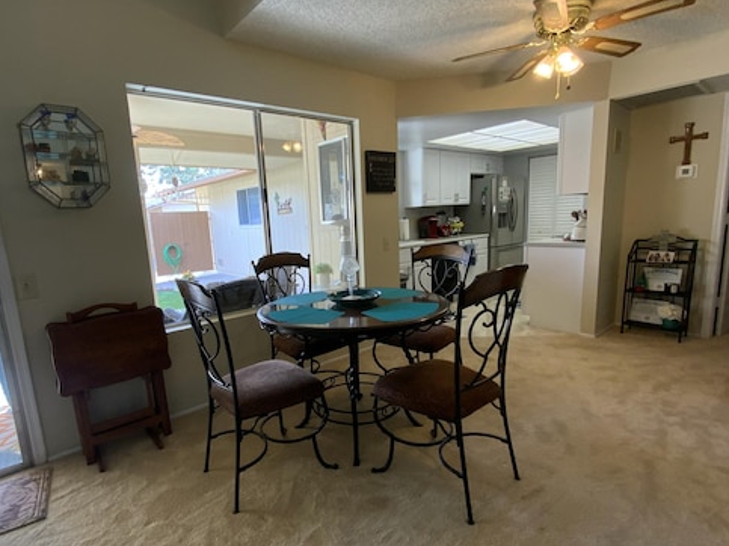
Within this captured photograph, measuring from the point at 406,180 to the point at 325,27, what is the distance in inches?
136

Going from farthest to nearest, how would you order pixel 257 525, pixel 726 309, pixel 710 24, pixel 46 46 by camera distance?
pixel 726 309 > pixel 710 24 > pixel 46 46 > pixel 257 525

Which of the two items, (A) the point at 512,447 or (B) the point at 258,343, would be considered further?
(B) the point at 258,343

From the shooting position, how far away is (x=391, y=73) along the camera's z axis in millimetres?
3636

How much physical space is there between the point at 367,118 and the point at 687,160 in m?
2.87

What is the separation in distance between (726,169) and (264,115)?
12.7 ft

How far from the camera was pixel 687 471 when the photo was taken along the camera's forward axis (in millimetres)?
2041

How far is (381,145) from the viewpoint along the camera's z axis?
3.81 m

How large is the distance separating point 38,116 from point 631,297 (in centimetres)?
489

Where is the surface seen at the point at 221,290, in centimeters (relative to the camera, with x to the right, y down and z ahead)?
(-103, 13, 291)

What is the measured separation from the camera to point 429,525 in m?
1.70

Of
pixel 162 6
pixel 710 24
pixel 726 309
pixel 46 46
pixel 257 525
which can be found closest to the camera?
pixel 257 525

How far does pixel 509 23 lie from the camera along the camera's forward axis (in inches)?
109

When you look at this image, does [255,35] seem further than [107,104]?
Yes

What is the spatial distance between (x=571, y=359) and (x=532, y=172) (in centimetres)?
466

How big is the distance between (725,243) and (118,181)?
15.9 feet

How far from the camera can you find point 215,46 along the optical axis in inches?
105

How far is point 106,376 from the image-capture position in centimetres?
210

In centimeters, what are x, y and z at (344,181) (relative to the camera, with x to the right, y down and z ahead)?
(-19, -83, 383)

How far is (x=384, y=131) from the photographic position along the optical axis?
3.82 m

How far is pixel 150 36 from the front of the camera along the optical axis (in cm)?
238

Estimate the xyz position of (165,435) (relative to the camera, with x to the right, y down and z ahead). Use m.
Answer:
(-1.20, 0.97, 2.40)

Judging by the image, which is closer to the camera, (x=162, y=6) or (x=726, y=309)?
(x=162, y=6)
